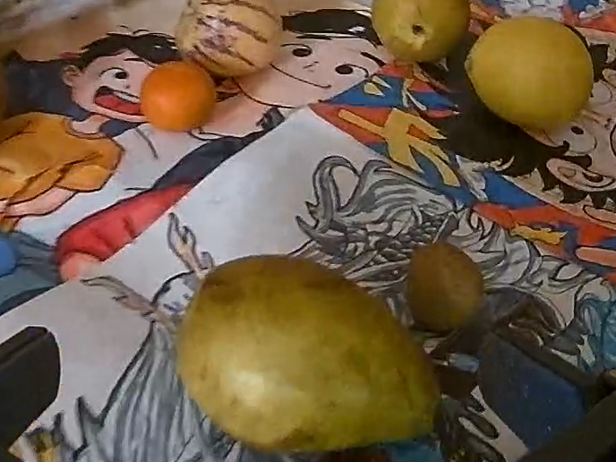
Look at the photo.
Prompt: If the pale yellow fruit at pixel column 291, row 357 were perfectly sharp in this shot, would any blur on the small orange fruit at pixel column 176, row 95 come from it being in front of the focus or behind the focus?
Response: behind the focus

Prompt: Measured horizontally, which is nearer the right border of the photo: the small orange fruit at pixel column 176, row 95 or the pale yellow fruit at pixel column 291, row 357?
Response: the pale yellow fruit

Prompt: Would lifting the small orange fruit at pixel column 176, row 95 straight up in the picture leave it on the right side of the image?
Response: no

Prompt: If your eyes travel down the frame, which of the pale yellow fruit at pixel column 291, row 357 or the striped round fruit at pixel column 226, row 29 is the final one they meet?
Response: the pale yellow fruit

